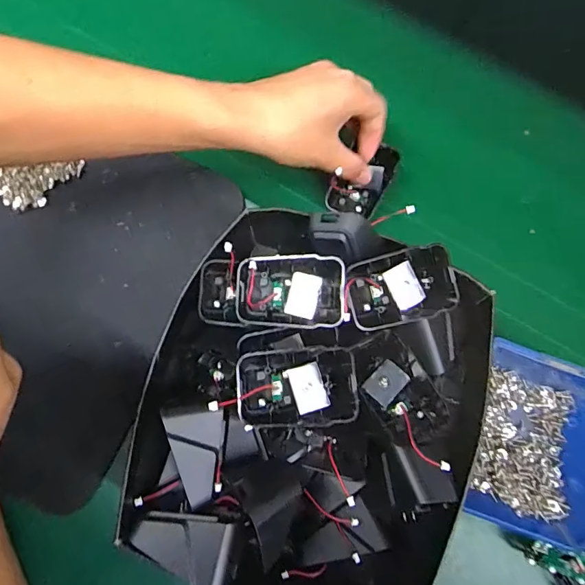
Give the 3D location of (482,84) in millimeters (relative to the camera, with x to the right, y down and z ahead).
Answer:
(181, -199, 431)

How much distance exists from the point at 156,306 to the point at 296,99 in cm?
19.4

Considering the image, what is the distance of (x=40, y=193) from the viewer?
15.23 inches

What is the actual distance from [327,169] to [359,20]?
0.213m

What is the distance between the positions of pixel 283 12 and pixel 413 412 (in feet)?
1.414

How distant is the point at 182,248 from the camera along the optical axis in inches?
15.17

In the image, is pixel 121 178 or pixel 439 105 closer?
pixel 121 178

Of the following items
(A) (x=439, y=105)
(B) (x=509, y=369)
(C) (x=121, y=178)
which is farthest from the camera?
(A) (x=439, y=105)

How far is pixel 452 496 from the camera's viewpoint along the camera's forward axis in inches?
10.72

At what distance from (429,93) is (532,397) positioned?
0.982 feet

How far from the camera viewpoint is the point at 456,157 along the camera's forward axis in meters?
0.439

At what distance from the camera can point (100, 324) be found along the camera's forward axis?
1.217 ft

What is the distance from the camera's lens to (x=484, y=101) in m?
0.432

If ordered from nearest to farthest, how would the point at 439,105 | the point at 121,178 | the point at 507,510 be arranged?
the point at 507,510 → the point at 121,178 → the point at 439,105

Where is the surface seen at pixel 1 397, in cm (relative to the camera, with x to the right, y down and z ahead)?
(-14.5, 5.3, 22.5)

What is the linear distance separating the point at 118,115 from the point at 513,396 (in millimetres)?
357

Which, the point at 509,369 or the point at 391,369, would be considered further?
the point at 509,369

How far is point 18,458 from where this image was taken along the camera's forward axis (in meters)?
0.356

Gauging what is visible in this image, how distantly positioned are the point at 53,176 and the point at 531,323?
0.432m

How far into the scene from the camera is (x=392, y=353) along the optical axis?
29.7 centimetres

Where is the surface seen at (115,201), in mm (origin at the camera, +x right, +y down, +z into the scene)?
(-153, -79, 390)

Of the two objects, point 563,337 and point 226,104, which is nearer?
point 226,104

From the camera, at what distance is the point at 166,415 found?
27.5 centimetres
